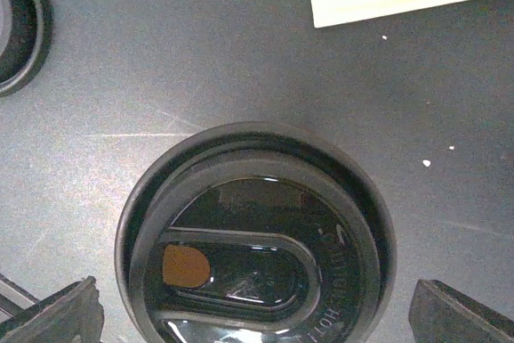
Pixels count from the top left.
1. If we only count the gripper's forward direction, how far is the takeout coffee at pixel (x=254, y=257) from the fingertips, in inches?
approx. 0.3 inches
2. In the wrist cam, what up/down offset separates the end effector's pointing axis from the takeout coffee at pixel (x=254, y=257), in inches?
up 0.3 inches
